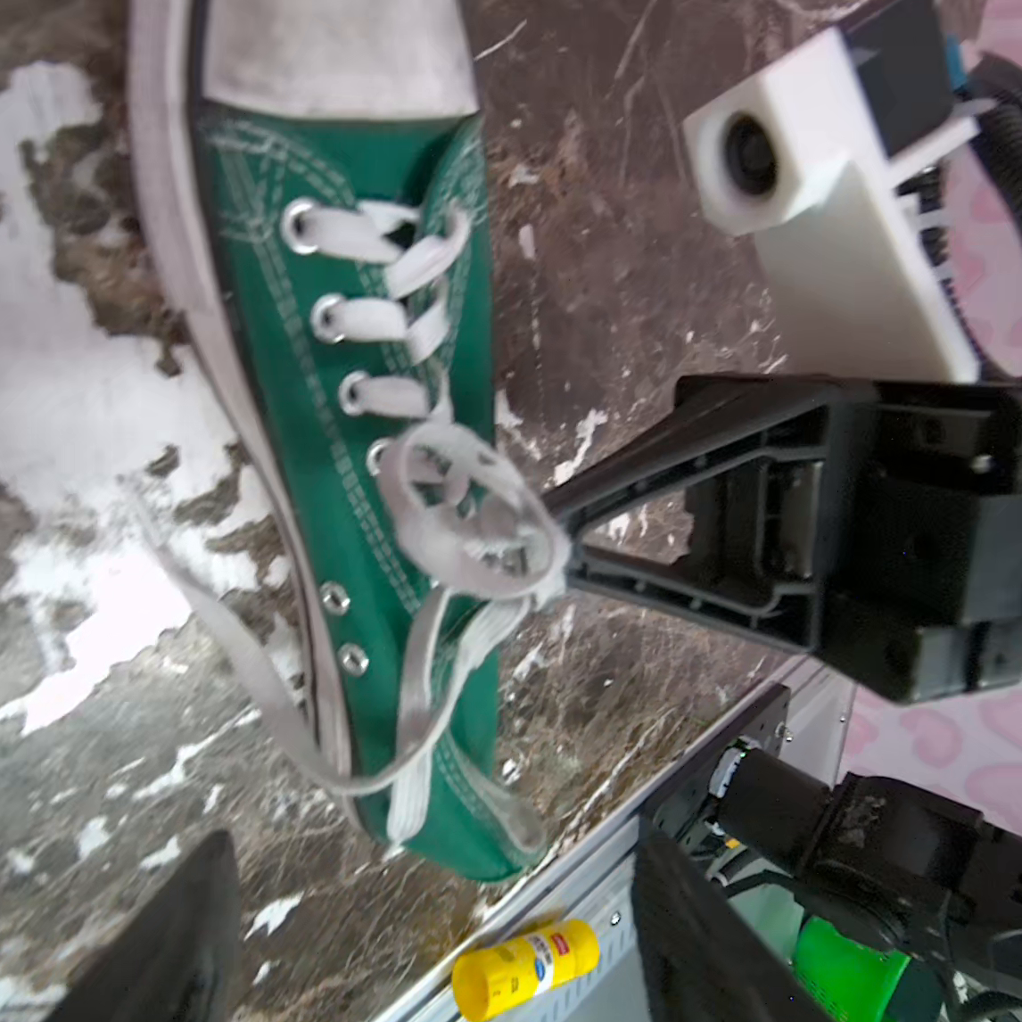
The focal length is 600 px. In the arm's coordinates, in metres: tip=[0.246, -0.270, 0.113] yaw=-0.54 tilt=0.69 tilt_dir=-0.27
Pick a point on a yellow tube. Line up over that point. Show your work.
Yellow tube: at (523, 971)
Where the gripper would land: (195, 625)
Gap right in the image ≈ 0.131 m
Gap up in the image ≈ -0.209 m
Image right, in the arm's axes = (cos(yaw), sin(yaw)) = (cos(-0.54), sin(-0.54)) = (0.858, -0.514)
Image up, in the arm's axes = (-sin(yaw), cos(yaw)) = (0.514, 0.858)
Move = gap right × image right + gap up × image up = 0.131 × (0.858, -0.514) + (-0.209) × (0.514, 0.858) = (0.005, -0.247) m
New position = tip + move = (0.246, -0.270) + (0.005, -0.247) = (0.251, -0.517) m
Distance to move = √(0.005² + (-0.247)²) = 0.247 m
Lined up already (within 0.02 m)? 0.247 ≥ 0.02, so no
